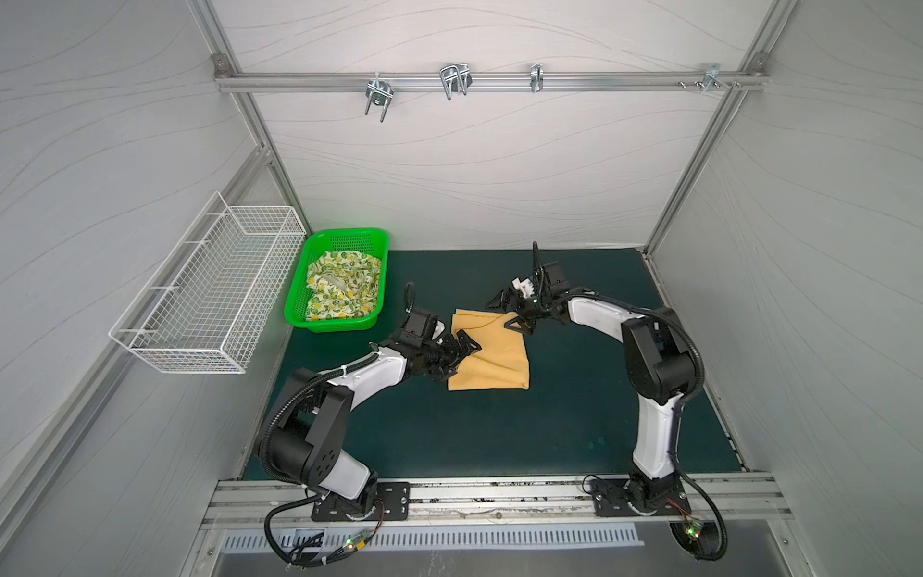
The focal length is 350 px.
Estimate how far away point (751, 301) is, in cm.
82.9
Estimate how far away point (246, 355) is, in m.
0.61
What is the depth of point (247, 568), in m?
0.69
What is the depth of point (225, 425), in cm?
79.8
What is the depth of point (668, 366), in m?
0.55
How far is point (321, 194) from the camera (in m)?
1.08
